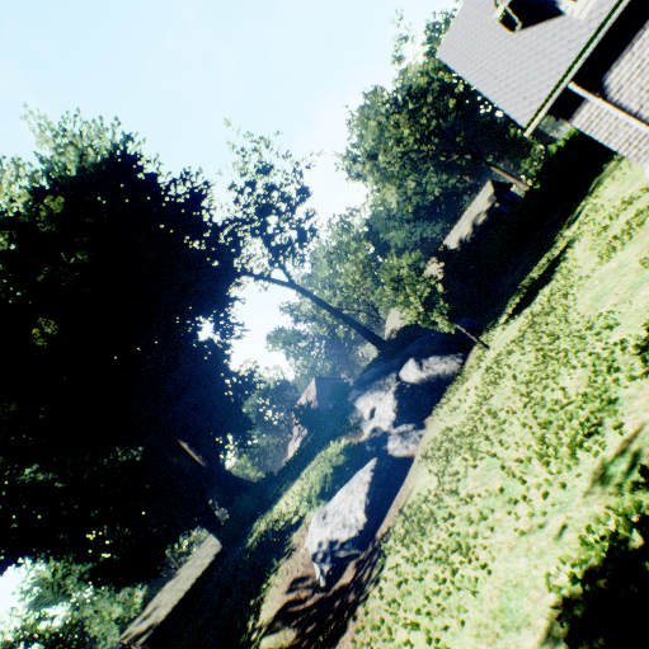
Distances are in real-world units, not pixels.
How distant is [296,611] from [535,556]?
8.16 meters

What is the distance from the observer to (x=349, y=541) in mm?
10989

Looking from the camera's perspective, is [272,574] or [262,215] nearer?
[272,574]

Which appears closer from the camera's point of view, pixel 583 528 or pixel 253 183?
pixel 583 528

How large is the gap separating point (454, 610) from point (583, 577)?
225 cm

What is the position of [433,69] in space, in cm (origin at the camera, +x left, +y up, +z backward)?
(-1218, 2865, -4586)

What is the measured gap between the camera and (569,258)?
14.1 m

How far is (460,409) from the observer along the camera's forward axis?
41.2ft

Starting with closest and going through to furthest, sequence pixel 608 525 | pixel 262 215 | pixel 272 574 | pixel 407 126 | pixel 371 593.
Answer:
pixel 608 525
pixel 371 593
pixel 272 574
pixel 262 215
pixel 407 126

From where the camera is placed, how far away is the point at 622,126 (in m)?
9.03

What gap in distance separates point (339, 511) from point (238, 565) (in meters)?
7.24

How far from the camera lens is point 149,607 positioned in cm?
4356

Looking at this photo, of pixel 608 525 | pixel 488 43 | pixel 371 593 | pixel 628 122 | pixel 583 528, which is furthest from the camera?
pixel 488 43

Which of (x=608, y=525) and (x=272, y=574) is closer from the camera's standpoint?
(x=608, y=525)

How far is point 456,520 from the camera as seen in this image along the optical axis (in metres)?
7.28

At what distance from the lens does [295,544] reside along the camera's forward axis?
1326 cm

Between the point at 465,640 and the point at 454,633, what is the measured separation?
315 millimetres

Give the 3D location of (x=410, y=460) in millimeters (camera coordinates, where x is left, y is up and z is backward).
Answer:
(-2826, -4468, -13485)

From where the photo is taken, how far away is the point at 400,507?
10.8 metres

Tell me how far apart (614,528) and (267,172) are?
3215 centimetres

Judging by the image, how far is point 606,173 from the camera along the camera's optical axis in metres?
18.3

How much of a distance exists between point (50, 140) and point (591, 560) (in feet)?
111

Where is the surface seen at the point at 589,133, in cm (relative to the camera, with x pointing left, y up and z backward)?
(-599, 432, -936)
